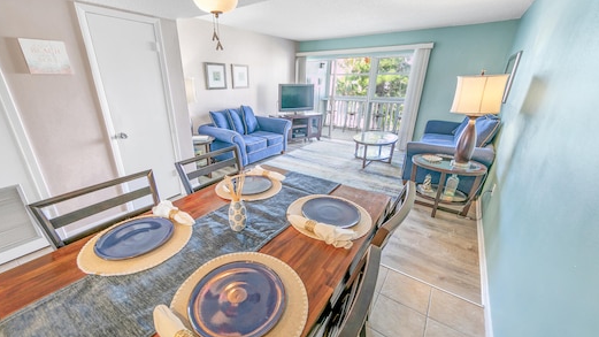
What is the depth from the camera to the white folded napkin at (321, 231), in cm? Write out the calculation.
Opposite edges: (287, 218), (354, 237)
True size across the line of sight: about 29.6 cm
Apparent size = sqrt((354 - 287)^2 + (237 - 218)^2) = 70 px
Focal length: about 240 px
Depth = focal length * true size / apparent size = 240 * 29.6 / 70 = 101.5 cm
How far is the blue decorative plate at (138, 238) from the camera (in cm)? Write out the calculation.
Opposite edges: (94, 252), (173, 225)
True size across the line of sight: about 35.5 cm
Apparent size = sqrt((173 - 94)^2 + (252 - 225)^2) = 83 px
Depth = focal length * true size / apparent size = 240 * 35.5 / 83 = 102.7 cm
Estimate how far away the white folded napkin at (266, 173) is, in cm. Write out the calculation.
Opposite edges: (248, 170), (285, 178)
True size across the line of sight: about 26.3 cm
Apparent size = sqrt((285 - 248)^2 + (178 - 170)^2) = 38 px
Depth = focal length * true size / apparent size = 240 * 26.3 / 38 = 166.1 cm
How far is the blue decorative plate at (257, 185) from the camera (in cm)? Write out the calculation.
Opposite edges: (242, 187), (272, 187)
True size across the line of sight: about 18.7 cm
Apparent size = 272 - 242 = 30 px
Depth = focal length * true size / apparent size = 240 * 18.7 / 30 = 149.6 cm
